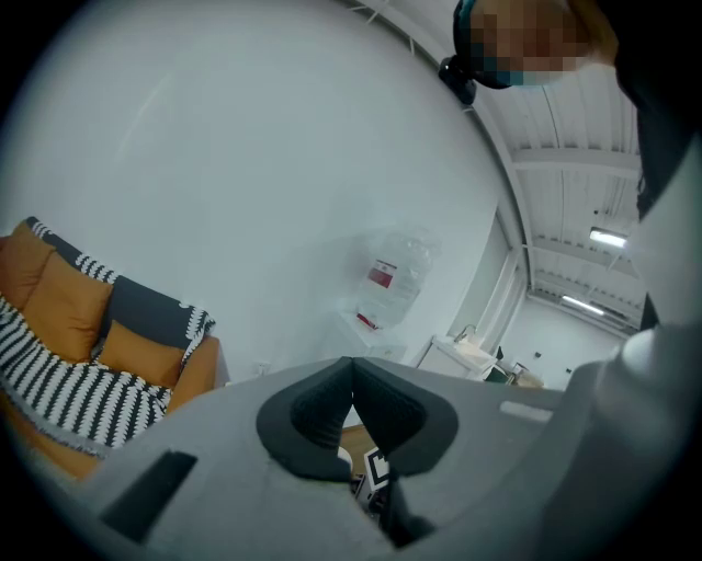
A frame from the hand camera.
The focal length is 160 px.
**How far does the spot at pixel (377, 249) lie from the point of view of this shot?**
88 cm

**How far is the spot at pixel (253, 247) from me, looking through this camera?**
63 cm

**Does the spot at pixel (438, 286) fall at a range of less than 200 cm from the camera?**
yes

**Let me know the depth of the spot at pixel (499, 215).**
184 cm

**Where along the depth axis is the spot at pixel (444, 348), counting from the camera?**
129 cm

**Which has the larger distance to the camera, the spot at pixel (453, 267) or the spot at pixel (353, 132)?**
the spot at pixel (453, 267)

